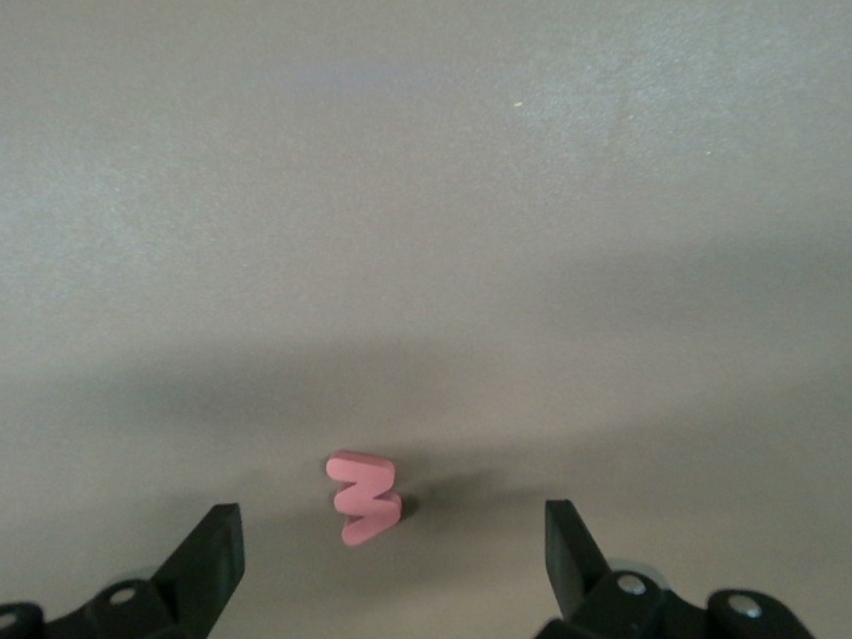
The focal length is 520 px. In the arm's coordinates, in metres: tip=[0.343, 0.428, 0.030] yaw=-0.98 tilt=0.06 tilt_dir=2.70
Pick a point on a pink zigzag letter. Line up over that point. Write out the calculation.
Pink zigzag letter: pixel (365, 498)
Spot straight below the gripper: (405, 462)
Offset right in the picture ≈ -0.014 m
Offset up in the picture ≈ -0.011 m
Picture right, in the arm's axes = (cos(yaw), sin(yaw)) = (cos(-0.98), sin(-0.98)) = (0.557, -0.830)
Picture up, in the arm's axes = (-sin(yaw), cos(yaw)) = (0.830, 0.557)
Move = offset right × picture right + offset up × picture up = -0.014 × (0.557, -0.830) + (-0.011) × (0.830, 0.557) = (-0.017, 0.005) m
New position = tip + move = (0.343, 0.428) + (-0.017, 0.005) = (0.326, 0.433) m
Length of the move = √((-0.017)² + 0.005²) = 0.018 m
Lined up before moving (within 0.02 m)? 0.018 < 0.02, so yes
